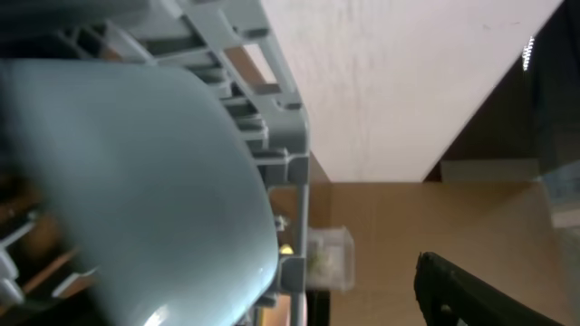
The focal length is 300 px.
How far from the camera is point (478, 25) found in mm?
338

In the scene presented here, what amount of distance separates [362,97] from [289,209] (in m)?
0.255

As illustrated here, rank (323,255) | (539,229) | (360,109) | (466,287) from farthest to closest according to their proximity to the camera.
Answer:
1. (539,229)
2. (323,255)
3. (360,109)
4. (466,287)

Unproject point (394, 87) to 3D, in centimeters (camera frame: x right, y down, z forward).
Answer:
(16.6, -12.4, 47.6)

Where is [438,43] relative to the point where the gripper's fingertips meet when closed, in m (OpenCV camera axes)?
(0.185, -0.186, 0.274)

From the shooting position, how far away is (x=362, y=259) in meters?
1.107

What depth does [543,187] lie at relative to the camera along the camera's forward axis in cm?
100.1

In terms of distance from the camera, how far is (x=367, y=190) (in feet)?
3.876

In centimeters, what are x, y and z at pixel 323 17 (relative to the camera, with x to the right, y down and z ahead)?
(3.5, -16.3, 32.7)

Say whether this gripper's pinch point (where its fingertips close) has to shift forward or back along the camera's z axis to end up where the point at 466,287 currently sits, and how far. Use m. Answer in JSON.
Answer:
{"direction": "back", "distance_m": 0.026}

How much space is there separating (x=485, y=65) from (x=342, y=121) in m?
0.268

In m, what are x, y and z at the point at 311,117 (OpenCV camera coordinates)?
(0.038, -0.093, 0.591)

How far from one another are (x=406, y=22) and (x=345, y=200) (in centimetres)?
92.1

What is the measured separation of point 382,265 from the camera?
108.1cm

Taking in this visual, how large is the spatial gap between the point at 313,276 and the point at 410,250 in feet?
1.889

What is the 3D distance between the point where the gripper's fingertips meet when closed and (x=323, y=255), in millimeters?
569

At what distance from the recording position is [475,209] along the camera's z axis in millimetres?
1045

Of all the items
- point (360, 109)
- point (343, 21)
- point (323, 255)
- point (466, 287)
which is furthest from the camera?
point (323, 255)

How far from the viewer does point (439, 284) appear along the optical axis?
0.081 metres

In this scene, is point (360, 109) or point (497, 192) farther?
point (497, 192)

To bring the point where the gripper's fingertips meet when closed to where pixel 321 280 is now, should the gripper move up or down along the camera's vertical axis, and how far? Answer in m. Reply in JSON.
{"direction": "down", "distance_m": 0.228}

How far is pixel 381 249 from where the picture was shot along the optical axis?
1.099m

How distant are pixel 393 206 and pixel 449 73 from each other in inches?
30.45

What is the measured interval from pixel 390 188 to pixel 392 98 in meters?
0.712

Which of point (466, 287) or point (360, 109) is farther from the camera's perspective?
point (360, 109)

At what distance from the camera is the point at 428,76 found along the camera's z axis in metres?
0.444

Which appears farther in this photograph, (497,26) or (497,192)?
(497,192)
